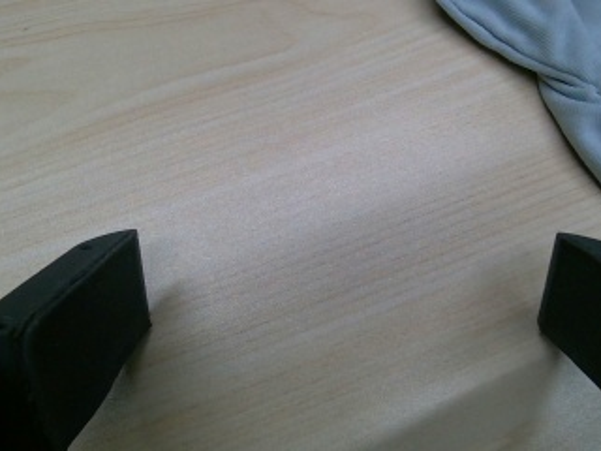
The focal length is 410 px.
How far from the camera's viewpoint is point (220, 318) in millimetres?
97

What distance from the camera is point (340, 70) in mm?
131

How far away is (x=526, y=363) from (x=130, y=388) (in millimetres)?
89

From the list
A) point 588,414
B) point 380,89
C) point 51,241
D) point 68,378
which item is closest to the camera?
point 68,378

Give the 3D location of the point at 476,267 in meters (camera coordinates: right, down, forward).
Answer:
(0.044, 0.011, 0.101)

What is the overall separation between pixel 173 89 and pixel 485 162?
0.097 m

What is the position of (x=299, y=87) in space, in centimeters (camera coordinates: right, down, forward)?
(0.0, -4.3, 12.8)

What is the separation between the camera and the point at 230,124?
0.122m

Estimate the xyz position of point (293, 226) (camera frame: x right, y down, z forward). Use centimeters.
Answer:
(-0.2, 0.0, 10.7)

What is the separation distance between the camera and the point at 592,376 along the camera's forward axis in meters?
0.073

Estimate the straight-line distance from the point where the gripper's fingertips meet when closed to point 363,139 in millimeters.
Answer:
34

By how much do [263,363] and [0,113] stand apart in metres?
0.112

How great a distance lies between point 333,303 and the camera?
0.322 ft

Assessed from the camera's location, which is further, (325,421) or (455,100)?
(455,100)

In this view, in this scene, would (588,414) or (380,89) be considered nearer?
(588,414)

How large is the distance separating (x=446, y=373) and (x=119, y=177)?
9.9 cm

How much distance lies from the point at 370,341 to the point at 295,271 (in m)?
0.024

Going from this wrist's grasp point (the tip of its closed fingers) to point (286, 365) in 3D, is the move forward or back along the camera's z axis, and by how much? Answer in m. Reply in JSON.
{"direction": "back", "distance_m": 0.021}

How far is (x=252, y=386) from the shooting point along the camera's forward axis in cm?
9.0

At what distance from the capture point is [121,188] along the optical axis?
0.372ft

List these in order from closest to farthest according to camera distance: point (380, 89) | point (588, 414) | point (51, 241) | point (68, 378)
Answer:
point (68, 378) < point (588, 414) < point (51, 241) < point (380, 89)

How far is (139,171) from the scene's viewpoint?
11.6 cm

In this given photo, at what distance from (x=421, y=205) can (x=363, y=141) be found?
26mm

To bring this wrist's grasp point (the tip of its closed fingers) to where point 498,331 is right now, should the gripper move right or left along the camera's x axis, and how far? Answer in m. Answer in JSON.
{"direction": "right", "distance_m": 0.035}

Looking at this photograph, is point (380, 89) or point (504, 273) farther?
point (380, 89)

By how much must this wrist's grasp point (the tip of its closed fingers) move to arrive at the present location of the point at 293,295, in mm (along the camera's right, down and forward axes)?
(-13, 10, -14)

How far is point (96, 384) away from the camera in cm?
6.8
